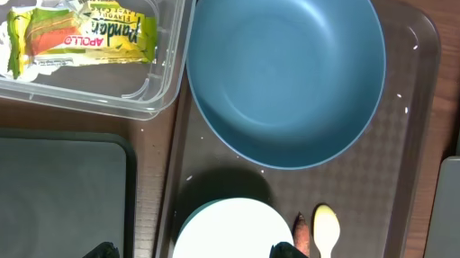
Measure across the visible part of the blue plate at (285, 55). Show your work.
Real span ≈ 19.2 cm
Edge pixels: (190, 80), (383, 80)
Span in the image = 383 − 190 = 193 px
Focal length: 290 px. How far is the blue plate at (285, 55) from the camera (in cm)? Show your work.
Distance = focal length × real span / span in the image = 290 × 19.2 / 193 = 28.8 cm
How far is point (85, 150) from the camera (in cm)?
28.1
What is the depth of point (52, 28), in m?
0.230
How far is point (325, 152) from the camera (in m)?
0.287
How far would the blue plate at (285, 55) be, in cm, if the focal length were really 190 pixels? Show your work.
Distance = focal length × real span / span in the image = 190 × 19.2 / 193 = 18.9 cm
